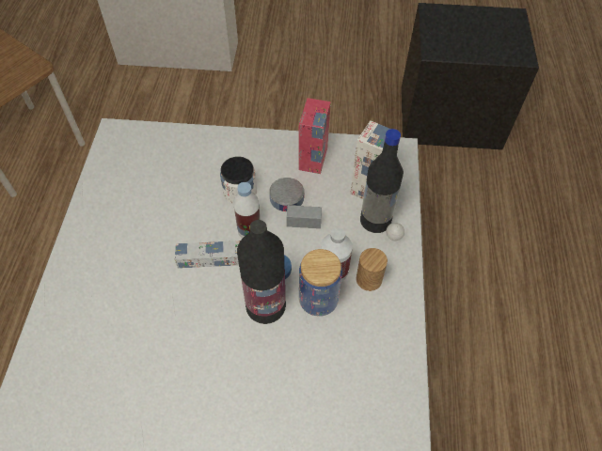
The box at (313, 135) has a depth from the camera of 1.36 m.
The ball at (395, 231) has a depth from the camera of 1.33 m.
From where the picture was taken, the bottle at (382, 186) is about 1.23 m away.
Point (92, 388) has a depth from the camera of 1.16 m.
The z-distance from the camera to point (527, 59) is 2.31 m.
